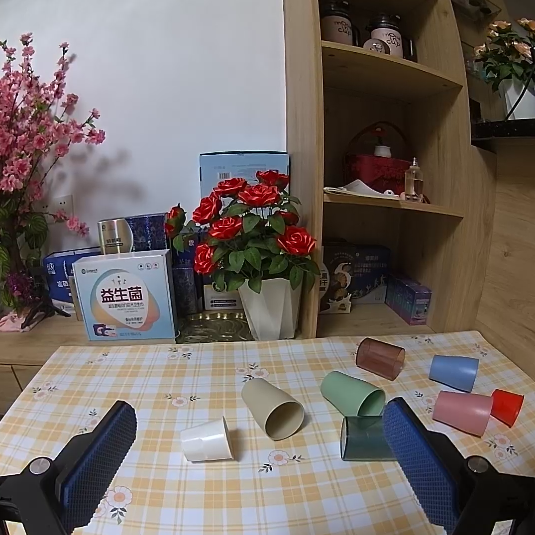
the pink cup at (462, 412) vs the potted red rose plant closest = The pink cup
the blue cup at (454, 374) vs the checked table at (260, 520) closest = The checked table
the green cup at (352, 393) vs the white cup at (206, 439) closest = The white cup
estimated 3D distance, the white cup at (206, 439) to the beige cup at (272, 408) = 10.6 cm
real distance the blue cup at (454, 374) to the checked table = 47.3 cm
range the red cup at (507, 406) to the pink cup at (462, 412) = 12.0 cm
